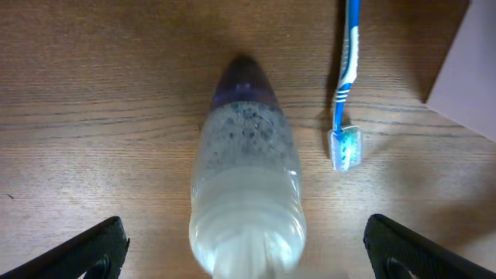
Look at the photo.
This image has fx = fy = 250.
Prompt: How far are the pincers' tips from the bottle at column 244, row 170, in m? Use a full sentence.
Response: The bottle at column 244, row 170 is located 0.025 metres from the end effector's fingertips.

